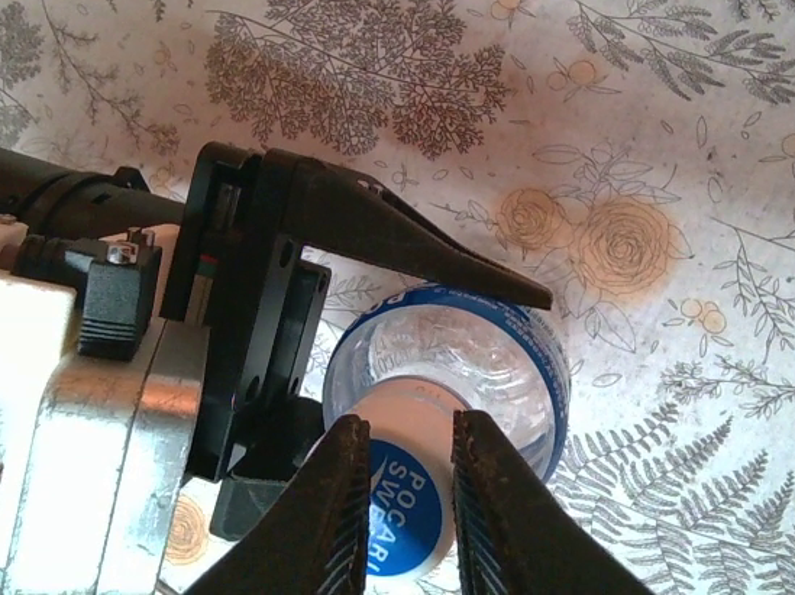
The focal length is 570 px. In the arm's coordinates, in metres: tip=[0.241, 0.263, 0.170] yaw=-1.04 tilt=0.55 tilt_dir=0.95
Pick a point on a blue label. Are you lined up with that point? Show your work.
Blue label: pixel (404, 514)
Spot straight below the gripper: (413, 441)
Error right in the image ≈ -0.001 m
Error up in the image ≈ -0.012 m
Image right, in the arm's axes = (cos(yaw), sin(yaw)) = (cos(-1.04), sin(-1.04)) = (0.506, -0.862)
Image up, in the arm's axes = (-sin(yaw), cos(yaw)) = (0.862, 0.506)
Move = error right · image right + error up · image up = -0.001 · (0.506, -0.862) + (-0.012) · (0.862, 0.506) = (-0.011, -0.005) m
New position = tip + move = (0.241, 0.263) + (-0.011, -0.005) = (0.230, 0.258) m
Distance to move = √((-0.011)² + (-0.005)²) = 0.012 m
Lined up (within 0.02 m)? 0.012 < 0.02, so yes
